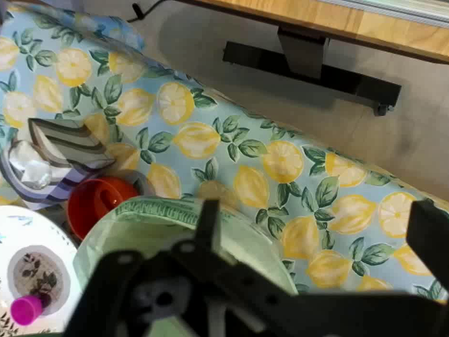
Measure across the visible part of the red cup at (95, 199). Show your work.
Physical size ~ 12.8 cm
Opposite edges: (68, 222), (122, 178)
Apparent size = sqrt((122 - 68)**2 + (222 - 178)**2) = 70 px
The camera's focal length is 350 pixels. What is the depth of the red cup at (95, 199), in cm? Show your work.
Depth = focal length * physical size / apparent size = 350 * 12.8 / 70 = 64.0 cm
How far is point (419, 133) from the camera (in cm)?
140.5
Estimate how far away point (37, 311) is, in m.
0.74
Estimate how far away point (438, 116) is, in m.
1.39
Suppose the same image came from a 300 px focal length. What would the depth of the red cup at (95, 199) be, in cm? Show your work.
Depth = focal length * physical size / apparent size = 300 * 12.8 / 70 = 54.9 cm
